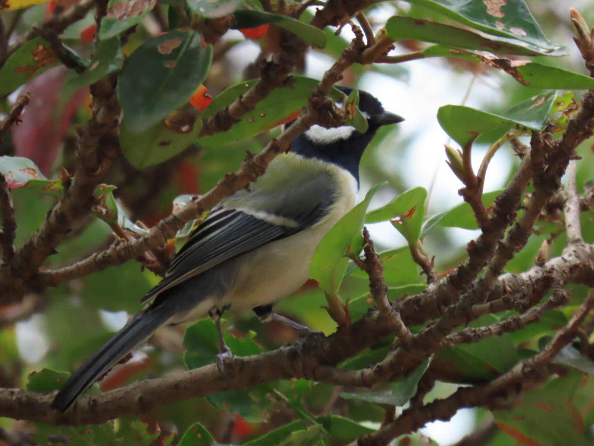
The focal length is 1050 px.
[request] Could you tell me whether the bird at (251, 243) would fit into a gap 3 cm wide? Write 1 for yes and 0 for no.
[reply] 0
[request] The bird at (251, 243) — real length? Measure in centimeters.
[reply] roughly 13.3 cm
